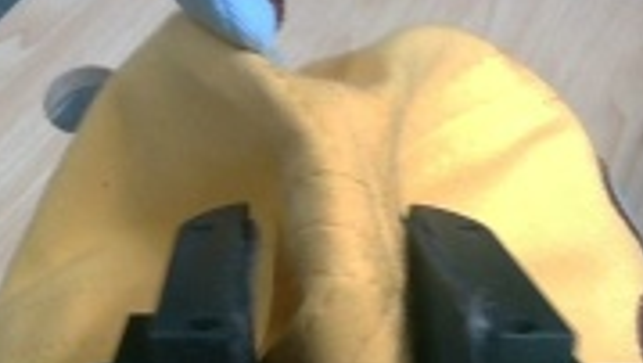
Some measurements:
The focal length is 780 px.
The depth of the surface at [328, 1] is 50.4 centimeters.
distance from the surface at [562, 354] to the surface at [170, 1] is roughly 45.4 centimeters
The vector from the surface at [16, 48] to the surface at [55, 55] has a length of 2.6 centimeters.
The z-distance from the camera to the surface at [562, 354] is 7.7 centimeters.
